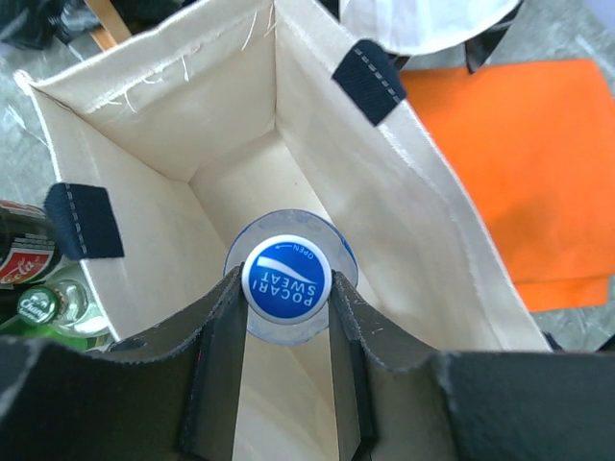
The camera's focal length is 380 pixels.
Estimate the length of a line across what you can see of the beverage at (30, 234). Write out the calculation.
Real size ≈ 5.9 cm
Edges: (30, 206), (30, 281)
Size in the image = 281 - 206 = 75 px
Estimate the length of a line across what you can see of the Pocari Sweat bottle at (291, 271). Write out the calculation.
Real size ≈ 5.3 cm
Edges: (268, 215), (318, 332)
Size in the image = sqrt((318 - 268)^2 + (332 - 215)^2) = 127 px
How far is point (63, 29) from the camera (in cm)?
37.1
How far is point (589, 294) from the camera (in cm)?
42.1
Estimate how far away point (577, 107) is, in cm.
43.4
